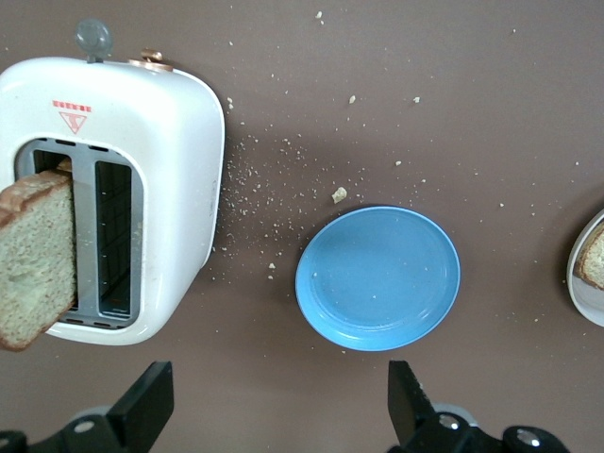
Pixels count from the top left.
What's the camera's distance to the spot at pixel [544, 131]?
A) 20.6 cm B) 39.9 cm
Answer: B)
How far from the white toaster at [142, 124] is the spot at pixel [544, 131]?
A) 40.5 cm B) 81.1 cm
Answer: A)
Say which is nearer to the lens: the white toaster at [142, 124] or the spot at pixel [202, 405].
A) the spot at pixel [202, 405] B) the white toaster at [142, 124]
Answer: B)
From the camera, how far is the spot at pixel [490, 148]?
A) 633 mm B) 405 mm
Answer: B)
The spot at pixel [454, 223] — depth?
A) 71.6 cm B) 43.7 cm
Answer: B)
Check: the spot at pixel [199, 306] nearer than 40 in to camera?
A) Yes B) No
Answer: A)
